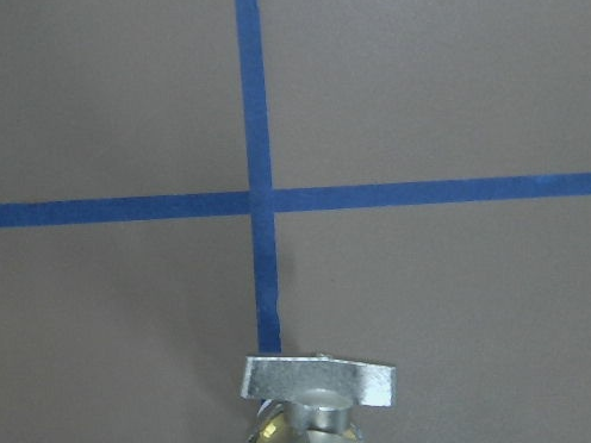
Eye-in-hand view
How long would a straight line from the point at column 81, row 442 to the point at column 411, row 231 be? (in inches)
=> approximately 6.7 inches
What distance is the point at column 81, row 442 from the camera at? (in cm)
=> approximately 23.8 centimetres
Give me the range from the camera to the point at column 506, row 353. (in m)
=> approximately 0.252 metres
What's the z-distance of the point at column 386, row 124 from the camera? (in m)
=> approximately 0.242 metres
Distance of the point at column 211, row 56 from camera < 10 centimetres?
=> no
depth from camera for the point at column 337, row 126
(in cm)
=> approximately 24.0 centimetres
